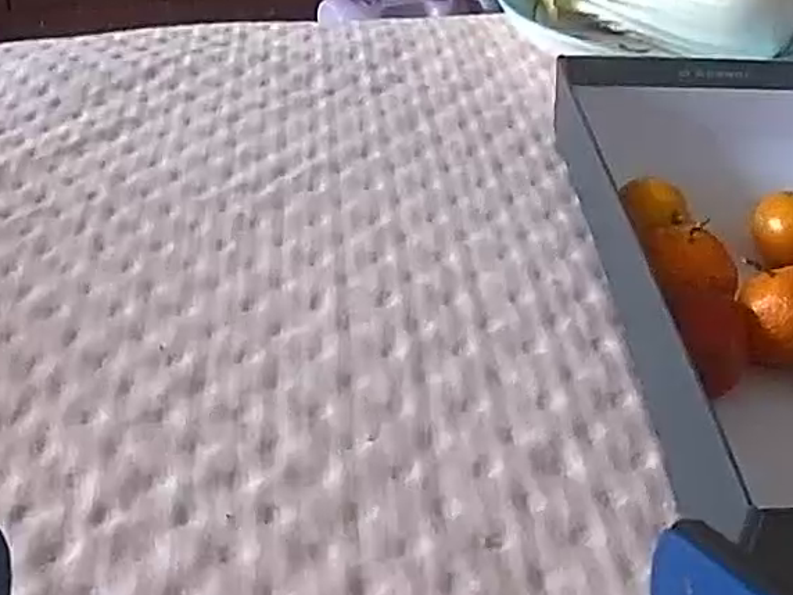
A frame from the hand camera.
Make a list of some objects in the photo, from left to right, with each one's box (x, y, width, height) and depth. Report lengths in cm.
orange fruit: [620, 178, 72, 55], 38.3 cm
orange fruit: [642, 223, 97, 74], 35.0 cm
brown round fruit: [670, 290, 79, 108], 32.1 cm

